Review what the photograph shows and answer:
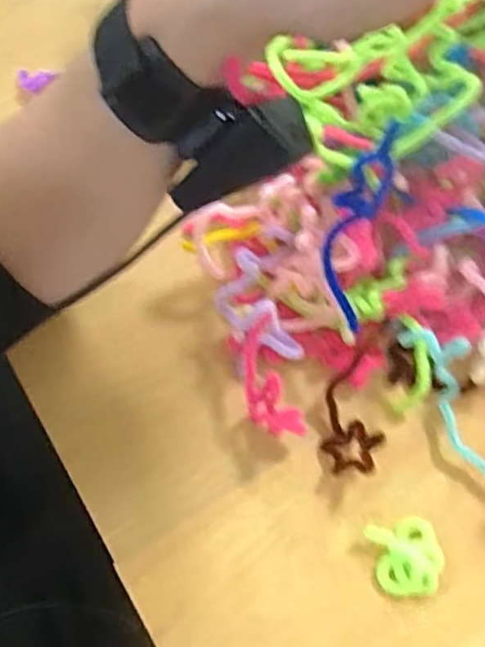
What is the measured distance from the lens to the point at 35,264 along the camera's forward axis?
0.35m

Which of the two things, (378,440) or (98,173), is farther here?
(378,440)

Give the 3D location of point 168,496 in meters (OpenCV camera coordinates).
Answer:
(-0.048, 0.107, 0.405)

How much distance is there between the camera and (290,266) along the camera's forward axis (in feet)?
1.39

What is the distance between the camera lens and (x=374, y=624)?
15.88 inches

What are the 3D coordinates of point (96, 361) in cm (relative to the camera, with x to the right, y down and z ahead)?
(-9.8, 2.5, 42.0)

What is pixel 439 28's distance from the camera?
38.4cm

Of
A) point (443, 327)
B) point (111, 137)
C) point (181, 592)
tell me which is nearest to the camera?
point (111, 137)

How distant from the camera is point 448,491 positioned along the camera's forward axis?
432mm

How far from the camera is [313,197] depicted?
16.47 inches

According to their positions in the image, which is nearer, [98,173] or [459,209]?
[98,173]

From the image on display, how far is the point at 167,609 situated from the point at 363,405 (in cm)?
17.6

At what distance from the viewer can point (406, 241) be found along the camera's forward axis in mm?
428

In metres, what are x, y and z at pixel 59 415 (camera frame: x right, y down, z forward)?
(-0.118, 0.059, 0.409)

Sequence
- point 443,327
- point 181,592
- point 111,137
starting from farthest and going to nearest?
point 443,327 → point 181,592 → point 111,137

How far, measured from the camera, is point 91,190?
0.32m

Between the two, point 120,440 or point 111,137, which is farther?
point 120,440

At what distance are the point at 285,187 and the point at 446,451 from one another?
202 millimetres

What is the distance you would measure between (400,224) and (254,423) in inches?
6.35

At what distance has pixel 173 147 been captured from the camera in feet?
0.95

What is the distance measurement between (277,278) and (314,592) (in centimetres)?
19.4

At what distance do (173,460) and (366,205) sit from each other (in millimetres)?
199

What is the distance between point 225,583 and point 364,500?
10.1 cm
